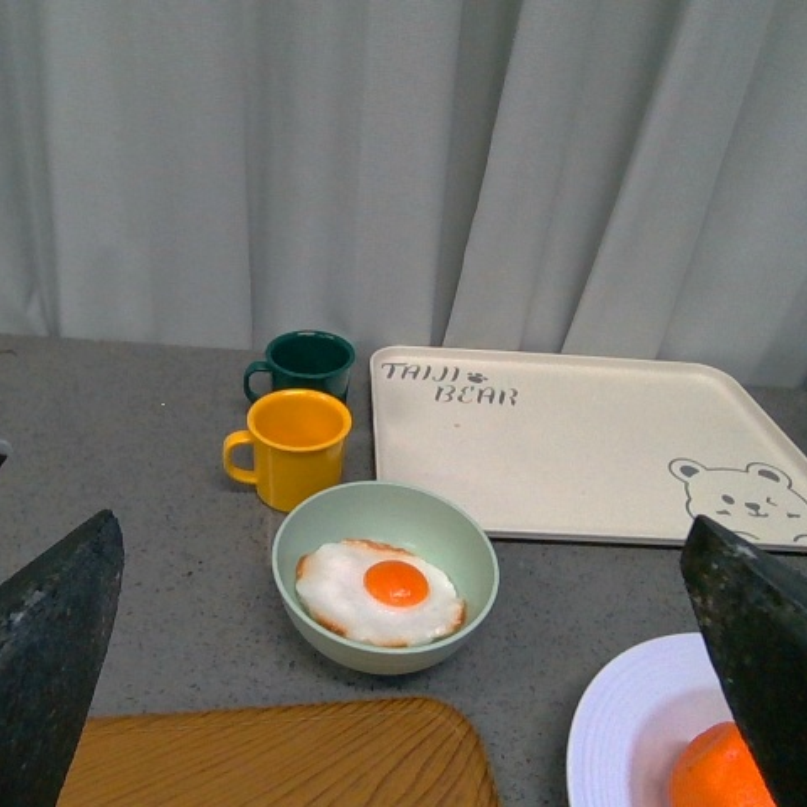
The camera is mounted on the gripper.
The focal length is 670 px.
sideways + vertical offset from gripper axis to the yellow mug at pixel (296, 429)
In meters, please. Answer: 0.040 to the left; 0.209 down
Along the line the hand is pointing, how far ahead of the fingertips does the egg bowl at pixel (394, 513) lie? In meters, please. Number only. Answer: 0.286
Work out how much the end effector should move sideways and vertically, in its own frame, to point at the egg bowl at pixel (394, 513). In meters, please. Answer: 0.031 to the right; 0.223 down
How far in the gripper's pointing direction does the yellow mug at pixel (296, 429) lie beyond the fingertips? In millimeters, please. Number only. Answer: 374
